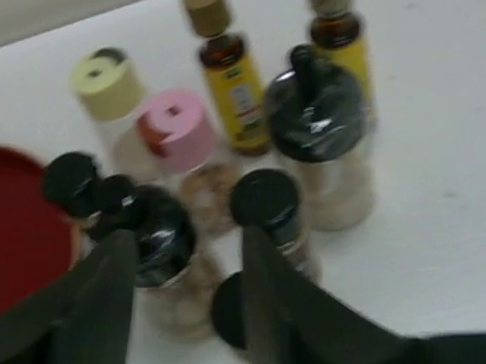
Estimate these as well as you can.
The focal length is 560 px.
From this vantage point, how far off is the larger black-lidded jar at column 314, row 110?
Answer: Its depth is about 12.7 inches.
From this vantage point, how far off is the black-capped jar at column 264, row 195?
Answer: Its depth is about 12.0 inches.
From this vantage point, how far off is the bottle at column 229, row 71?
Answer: Its depth is about 15.1 inches.
